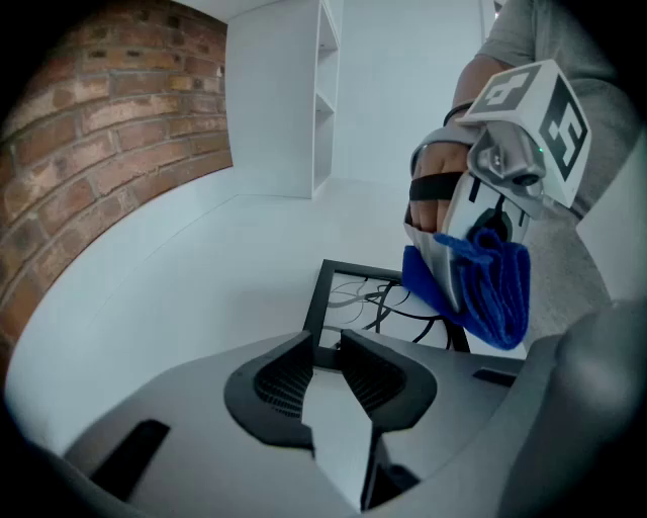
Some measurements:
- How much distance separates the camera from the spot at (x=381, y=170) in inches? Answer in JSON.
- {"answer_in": 20.7}
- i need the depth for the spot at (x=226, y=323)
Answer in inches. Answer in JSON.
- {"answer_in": 4.7}
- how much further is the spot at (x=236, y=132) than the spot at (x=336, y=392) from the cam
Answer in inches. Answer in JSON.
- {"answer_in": 7.6}
